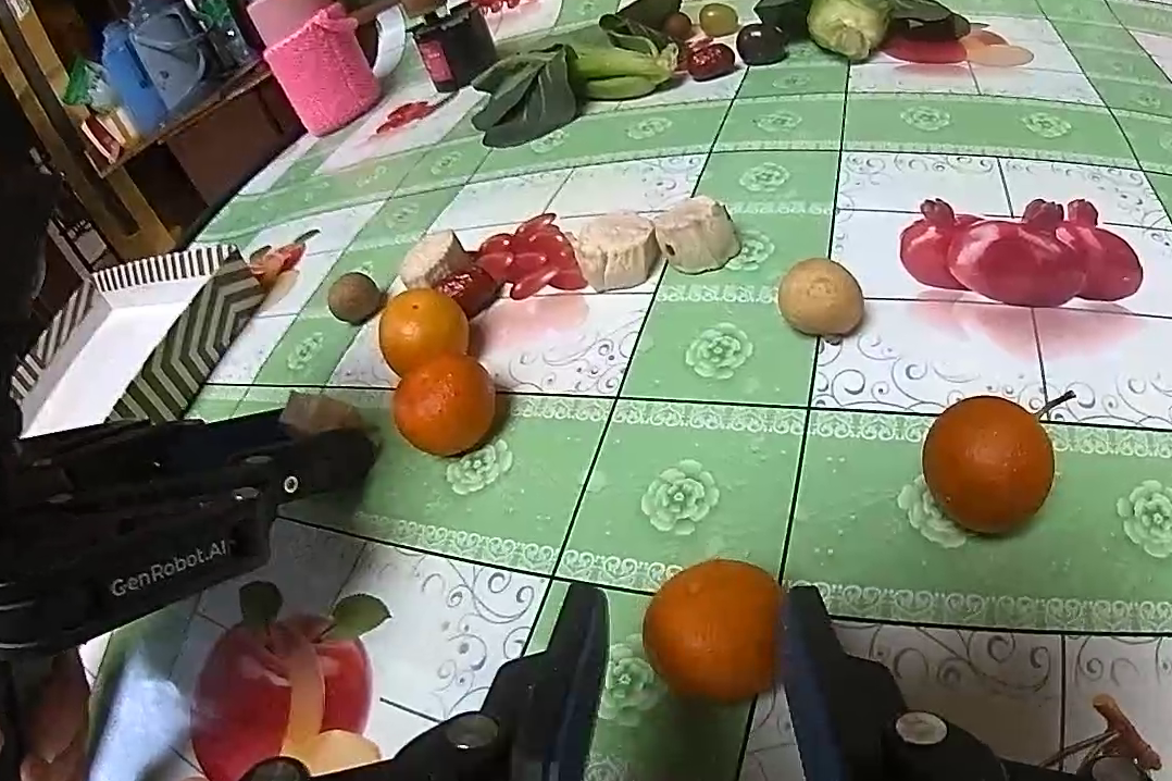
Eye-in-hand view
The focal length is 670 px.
the orange at [712, 614] ↔ the brown round fruit at [356, 299] distance:
21.8 centimetres.
the small tan fruit at [821, 299] span across:
2.5 centimetres.
the brown round fruit at [356, 299] depth (from camera):
25.8 centimetres.
